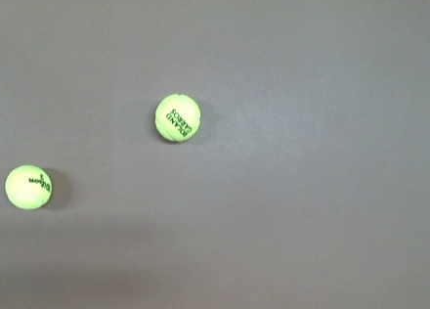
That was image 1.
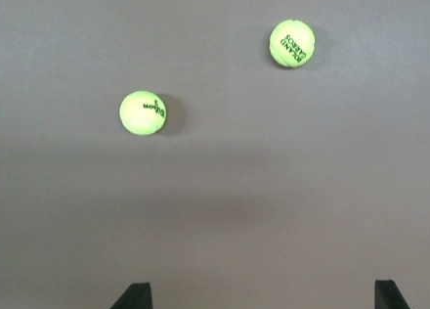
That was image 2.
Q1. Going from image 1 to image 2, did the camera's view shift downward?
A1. yes

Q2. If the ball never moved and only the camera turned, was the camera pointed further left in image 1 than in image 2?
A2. no

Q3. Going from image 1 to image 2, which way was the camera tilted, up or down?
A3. down

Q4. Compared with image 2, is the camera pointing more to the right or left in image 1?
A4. right

